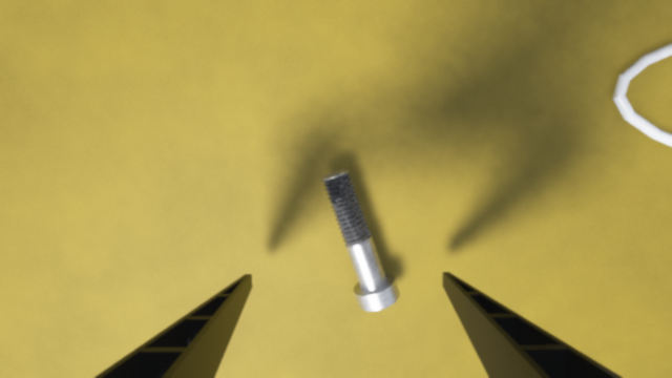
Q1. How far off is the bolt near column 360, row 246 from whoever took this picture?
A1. 147 millimeters.

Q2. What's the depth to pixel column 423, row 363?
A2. 173 millimeters.

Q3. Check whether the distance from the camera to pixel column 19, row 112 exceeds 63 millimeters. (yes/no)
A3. Yes.

